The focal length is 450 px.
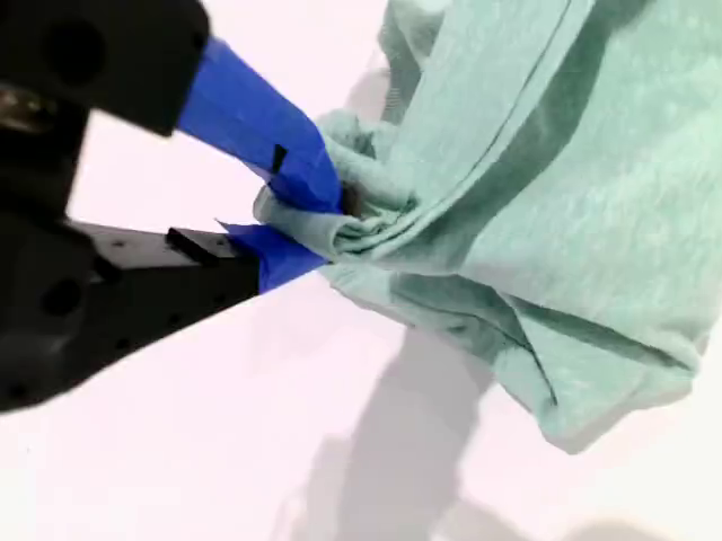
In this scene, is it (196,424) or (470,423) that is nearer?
(470,423)

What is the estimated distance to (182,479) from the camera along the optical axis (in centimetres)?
22.7

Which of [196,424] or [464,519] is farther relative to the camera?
[196,424]

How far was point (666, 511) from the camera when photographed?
10.7cm

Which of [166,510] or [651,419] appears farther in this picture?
[166,510]

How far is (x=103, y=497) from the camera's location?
26.7 centimetres

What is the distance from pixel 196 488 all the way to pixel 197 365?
6.1 cm

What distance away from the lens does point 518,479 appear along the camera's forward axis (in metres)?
0.128

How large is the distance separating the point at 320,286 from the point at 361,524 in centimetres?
8.9

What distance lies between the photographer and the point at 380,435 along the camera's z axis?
0.157 metres

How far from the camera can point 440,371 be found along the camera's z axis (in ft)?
0.476

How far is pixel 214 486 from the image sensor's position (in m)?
0.212

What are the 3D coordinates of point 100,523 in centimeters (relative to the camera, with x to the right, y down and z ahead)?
(-15.9, 14.9, 26.5)

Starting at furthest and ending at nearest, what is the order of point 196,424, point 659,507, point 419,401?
point 196,424
point 419,401
point 659,507

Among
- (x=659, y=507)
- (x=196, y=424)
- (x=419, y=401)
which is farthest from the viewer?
(x=196, y=424)

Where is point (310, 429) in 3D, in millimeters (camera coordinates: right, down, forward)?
(-21, 61, 177)

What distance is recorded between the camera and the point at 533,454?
4.98 inches

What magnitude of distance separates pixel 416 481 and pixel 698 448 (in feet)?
0.263

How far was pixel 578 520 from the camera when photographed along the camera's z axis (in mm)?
118

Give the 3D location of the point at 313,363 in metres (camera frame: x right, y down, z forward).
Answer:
(-0.020, 0.035, 0.178)

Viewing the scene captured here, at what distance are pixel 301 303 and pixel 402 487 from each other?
7.9 cm

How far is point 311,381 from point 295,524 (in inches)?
2.33

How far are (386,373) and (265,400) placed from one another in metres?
0.066
